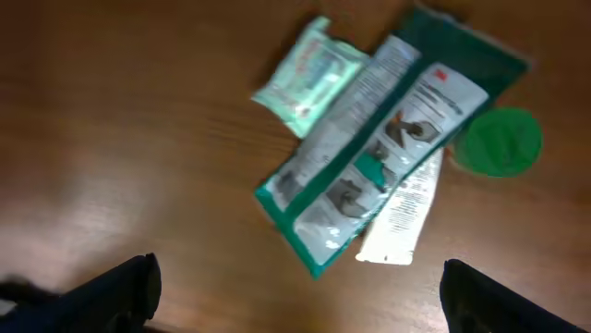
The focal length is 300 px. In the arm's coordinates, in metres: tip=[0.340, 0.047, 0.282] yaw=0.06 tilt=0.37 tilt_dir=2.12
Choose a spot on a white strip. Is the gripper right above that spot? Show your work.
White strip: at (401, 217)
Going straight down, the gripper lands at: (334, 173)
Error right in the image: about 0.078 m
Error up in the image: about -0.051 m
Image right, in the arm's axes = (cos(yaw), sin(yaw)) = (cos(0.06), sin(0.06)) = (0.998, 0.060)
Image up, in the arm's axes = (-sin(yaw), cos(yaw)) = (-0.060, 0.998)
Move = error right * image right + error up * image up = 0.078 * (0.998, 0.060) + (-0.051) * (-0.060, 0.998) = (0.081, -0.046) m
Target = tip + move = (0.340, 0.047) + (0.081, -0.046) = (0.421, 0.001) m
Length of the move = sqrt(0.081^2 + (-0.046)^2) = 0.093 m
Lined up (within 0.02 m)? 0.093 >= 0.02, so no
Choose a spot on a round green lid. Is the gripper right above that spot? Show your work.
Round green lid: at (500, 141)
Going straight down, the gripper lands at: (334, 173)
Error right in the image: about 0.155 m
Error up in the image: about 0.040 m
Image right, in the arm's axes = (cos(yaw), sin(yaw)) = (cos(0.06), sin(0.06)) = (0.998, 0.060)
Image up, in the arm's axes = (-sin(yaw), cos(yaw)) = (-0.060, 0.998)
Move = error right * image right + error up * image up = 0.155 * (0.998, 0.060) + 0.040 * (-0.060, 0.998) = (0.152, 0.049) m
Target = tip + move = (0.340, 0.047) + (0.152, 0.049) = (0.492, 0.096) m
Length of the move = sqrt(0.152^2 + 0.049^2) = 0.160 m
Lined up (within 0.02 m)? 0.160 >= 0.02, so no
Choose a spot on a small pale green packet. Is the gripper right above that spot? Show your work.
Small pale green packet: at (309, 79)
Going straight down, the gripper lands at: (334, 173)
Error right in the image: about -0.032 m
Error up in the image: about 0.109 m
Image right, in the arm's axes = (cos(yaw), sin(yaw)) = (cos(0.06), sin(0.06)) = (0.998, 0.060)
Image up, in the arm's axes = (-sin(yaw), cos(yaw)) = (-0.060, 0.998)
Move = error right * image right + error up * image up = -0.032 * (0.998, 0.060) + 0.109 * (-0.060, 0.998) = (-0.038, 0.107) m
Target = tip + move = (0.340, 0.047) + (-0.038, 0.107) = (0.302, 0.154) m
Length of the move = sqrt((-0.038)^2 + 0.107^2) = 0.114 m
Lined up (within 0.02 m)? 0.114 >= 0.02, so no
